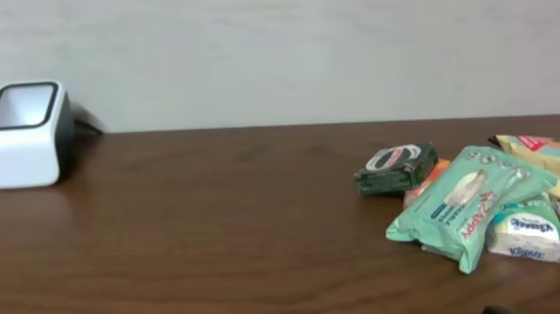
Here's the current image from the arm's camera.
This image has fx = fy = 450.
Input: Moving a pointer leftward across the image, is the small dark packet at (400, 166) reached after the green packet at (487, 180)?
Output: yes
Input: Of the two upright gridlines in a rule-of-thirds overlay, which one, right or left, is closer to the green packet at (487, 180)?
Output: right
Input: If this photo were printed across a two-page spread, which page would the white barcode scanner be on, right or left?
Output: left
Input: After a left-right flip of the picture, where would the white barcode scanner sit relative to the small dark packet at (400, 166): left or right?
Output: right
